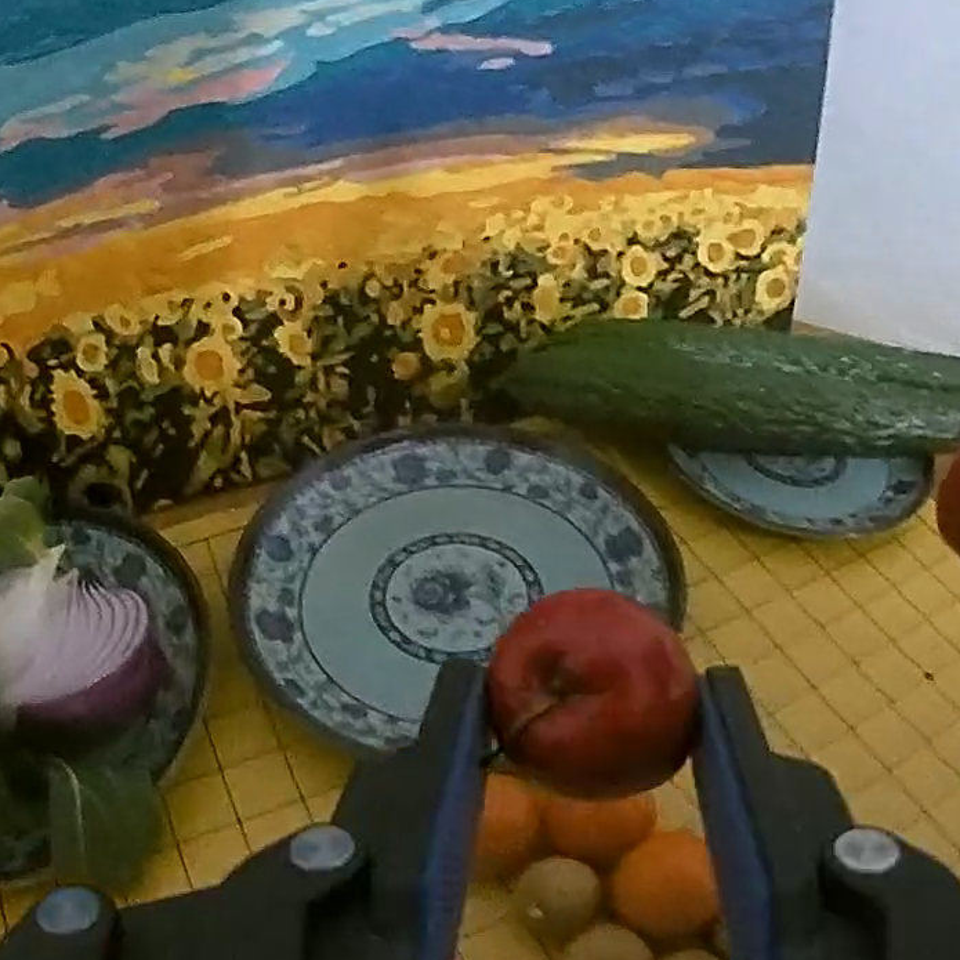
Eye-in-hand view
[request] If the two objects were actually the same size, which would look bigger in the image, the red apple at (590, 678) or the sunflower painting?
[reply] the red apple
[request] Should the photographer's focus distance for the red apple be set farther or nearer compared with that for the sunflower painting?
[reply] nearer
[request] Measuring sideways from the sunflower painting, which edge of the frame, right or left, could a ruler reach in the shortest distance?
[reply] left
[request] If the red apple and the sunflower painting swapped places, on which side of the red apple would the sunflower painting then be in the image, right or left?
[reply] right
